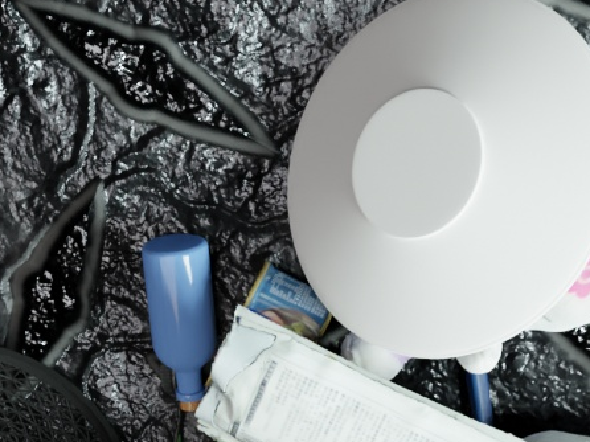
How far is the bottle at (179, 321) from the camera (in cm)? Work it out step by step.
Opposite edges: (173, 233), (189, 411)
True size ≈ 13.1 cm
Size in the image = √((189 − 173)² + (411 − 233)²) = 179 px
Focal length ≈ 1210 px
Distance from the camera = focal length × true size ÷ size in the image = 1210 × 13.1 ÷ 179 = 88.6 cm
